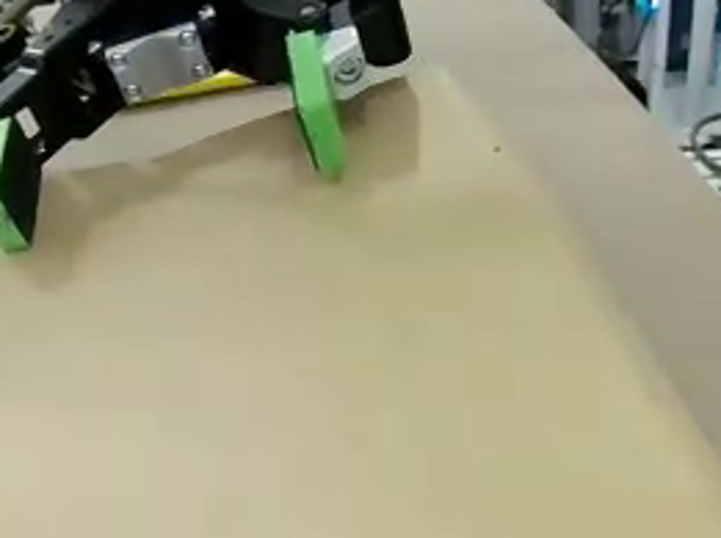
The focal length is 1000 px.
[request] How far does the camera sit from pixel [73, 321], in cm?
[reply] Approximately 23 cm
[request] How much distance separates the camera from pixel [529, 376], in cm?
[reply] Approximately 20 cm
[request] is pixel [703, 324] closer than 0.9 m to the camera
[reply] Yes
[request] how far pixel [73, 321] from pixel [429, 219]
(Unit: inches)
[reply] Approximately 4 in
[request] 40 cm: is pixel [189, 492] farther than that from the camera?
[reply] No
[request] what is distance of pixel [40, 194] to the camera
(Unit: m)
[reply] Approximately 0.29 m
